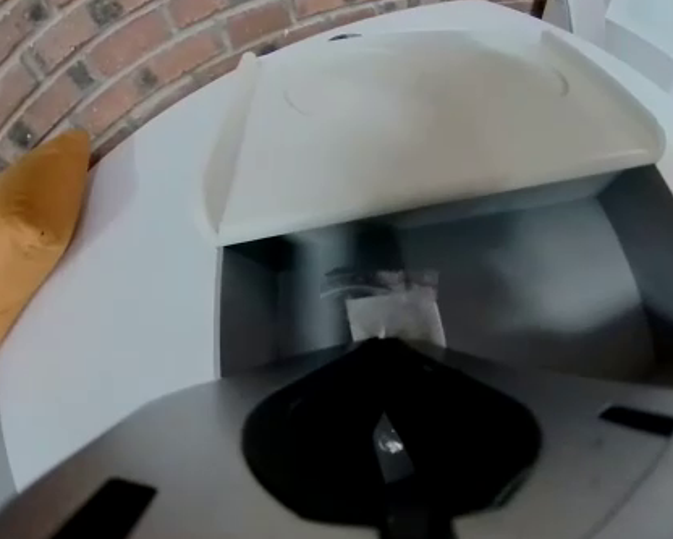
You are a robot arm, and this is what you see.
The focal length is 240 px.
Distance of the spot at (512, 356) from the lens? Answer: approx. 0.104 m
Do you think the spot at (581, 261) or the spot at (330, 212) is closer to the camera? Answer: the spot at (330, 212)
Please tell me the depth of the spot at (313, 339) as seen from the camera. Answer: approx. 0.129 m
